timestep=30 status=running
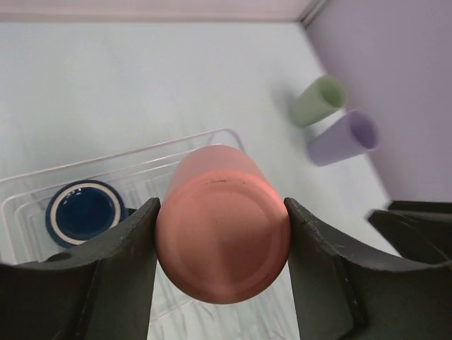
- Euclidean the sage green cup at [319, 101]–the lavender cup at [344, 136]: 9 cm
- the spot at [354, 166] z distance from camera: 66 cm
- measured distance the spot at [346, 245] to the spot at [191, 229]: 6 cm
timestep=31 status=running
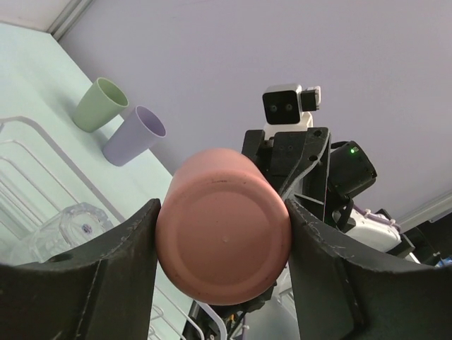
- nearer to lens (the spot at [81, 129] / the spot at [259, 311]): The spot at [81, 129]
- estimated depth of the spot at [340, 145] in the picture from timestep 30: 52 cm
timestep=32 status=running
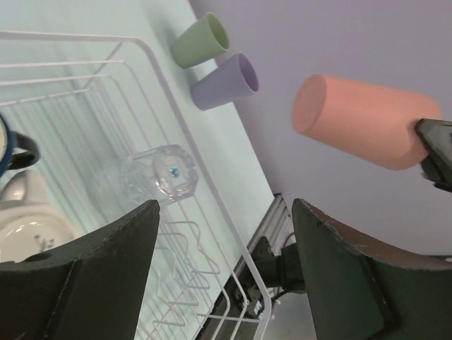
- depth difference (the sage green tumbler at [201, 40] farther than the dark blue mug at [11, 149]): 33 cm
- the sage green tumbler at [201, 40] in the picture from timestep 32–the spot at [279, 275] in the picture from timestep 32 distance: 47 cm
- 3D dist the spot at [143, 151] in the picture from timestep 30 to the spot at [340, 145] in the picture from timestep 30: 36 cm
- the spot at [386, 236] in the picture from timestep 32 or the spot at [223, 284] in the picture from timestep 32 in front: The spot at [223, 284] in the picture from timestep 32
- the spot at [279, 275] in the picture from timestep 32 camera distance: 53 cm
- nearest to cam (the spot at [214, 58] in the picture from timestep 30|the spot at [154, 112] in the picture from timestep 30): The spot at [154, 112] in the picture from timestep 30
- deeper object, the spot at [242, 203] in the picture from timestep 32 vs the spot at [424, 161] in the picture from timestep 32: The spot at [242, 203] in the picture from timestep 32
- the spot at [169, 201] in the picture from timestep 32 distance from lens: 30 cm
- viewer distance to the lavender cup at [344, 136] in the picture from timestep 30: 51 cm
